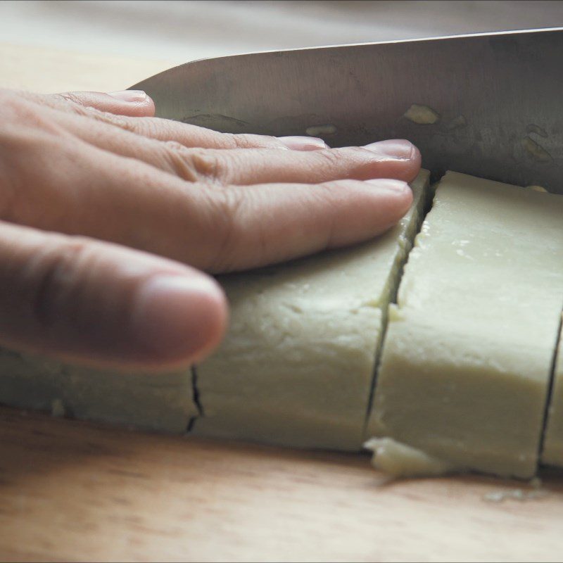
dist the cut slice @ x=305, y=344 to the point at x=395, y=53 (centimetres)? A rough figure will do.
Answer: 10
Is the point at x=474, y=312 less than 60 cm from the camera? Answer yes or no.
Answer: Yes
Tell me the distance between the point at x=437, y=357 and the point at x=531, y=369. (Unit: centimetres) A rough figure will do.
Answer: 2
Camera-to-cut slice @ x=305, y=344 range (centimetres)? A rough figure will do.
Answer: 23
Depth estimate for the point at x=395, y=53, please. (Unit: centimetres) A rough figure will do.
Answer: 28
Give me the range from the camera to the point at x=531, y=369. (Unit: centimetres) A rough figure will do.
Answer: 22
